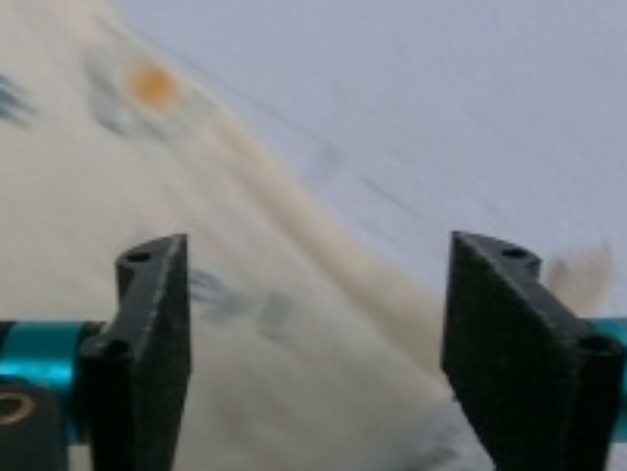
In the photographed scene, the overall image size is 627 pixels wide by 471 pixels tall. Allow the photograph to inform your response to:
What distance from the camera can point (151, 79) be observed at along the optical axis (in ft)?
0.530

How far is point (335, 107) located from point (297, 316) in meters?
0.055

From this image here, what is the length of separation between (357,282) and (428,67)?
6.4 centimetres

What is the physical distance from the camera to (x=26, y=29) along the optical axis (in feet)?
0.544

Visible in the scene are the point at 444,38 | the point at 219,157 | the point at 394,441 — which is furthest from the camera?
the point at 444,38

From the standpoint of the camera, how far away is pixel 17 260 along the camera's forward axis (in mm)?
133

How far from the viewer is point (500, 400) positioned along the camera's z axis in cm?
8.7

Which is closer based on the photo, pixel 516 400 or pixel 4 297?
pixel 516 400

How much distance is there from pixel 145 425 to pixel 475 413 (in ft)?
0.150

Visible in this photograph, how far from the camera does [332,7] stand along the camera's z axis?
0.593ft

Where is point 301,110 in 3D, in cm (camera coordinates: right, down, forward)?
(-0.3, -2.9, 16.2)

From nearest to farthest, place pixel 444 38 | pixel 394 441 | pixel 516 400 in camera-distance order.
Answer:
pixel 516 400, pixel 394 441, pixel 444 38

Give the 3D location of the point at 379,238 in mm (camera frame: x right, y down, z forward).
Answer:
(13, 1, 146)

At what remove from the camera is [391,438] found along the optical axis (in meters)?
0.124

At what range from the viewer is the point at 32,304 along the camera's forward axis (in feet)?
0.423

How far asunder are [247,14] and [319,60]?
2.4 centimetres

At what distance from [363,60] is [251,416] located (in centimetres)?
9.4

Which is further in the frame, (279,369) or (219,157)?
(219,157)

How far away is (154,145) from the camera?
15.2 centimetres

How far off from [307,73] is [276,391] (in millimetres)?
81

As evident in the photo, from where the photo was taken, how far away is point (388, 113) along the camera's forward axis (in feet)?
0.538

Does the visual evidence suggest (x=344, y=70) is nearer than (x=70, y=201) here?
No

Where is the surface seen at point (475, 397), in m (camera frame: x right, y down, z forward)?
(0.022, 0.022, 0.094)
